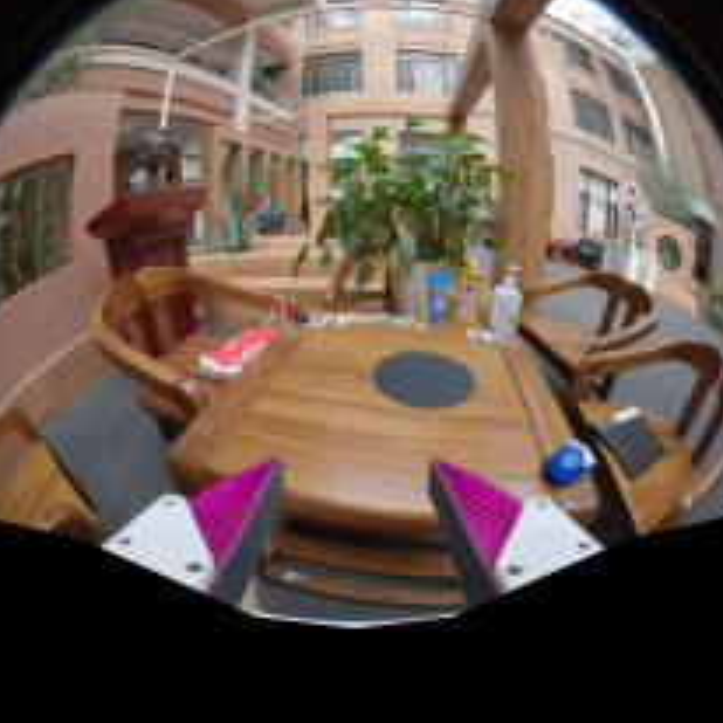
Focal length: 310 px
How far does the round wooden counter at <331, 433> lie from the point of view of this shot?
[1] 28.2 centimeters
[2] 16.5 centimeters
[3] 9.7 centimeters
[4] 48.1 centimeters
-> 4
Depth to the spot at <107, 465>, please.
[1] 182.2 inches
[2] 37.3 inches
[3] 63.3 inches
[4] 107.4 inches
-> 2
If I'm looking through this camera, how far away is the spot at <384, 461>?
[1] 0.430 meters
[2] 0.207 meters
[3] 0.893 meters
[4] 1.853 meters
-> 1
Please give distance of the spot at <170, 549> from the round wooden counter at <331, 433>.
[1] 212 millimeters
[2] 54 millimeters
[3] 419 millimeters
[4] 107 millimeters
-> 3
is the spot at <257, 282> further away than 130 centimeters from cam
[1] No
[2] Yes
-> 2
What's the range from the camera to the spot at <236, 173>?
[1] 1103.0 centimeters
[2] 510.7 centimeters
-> 2
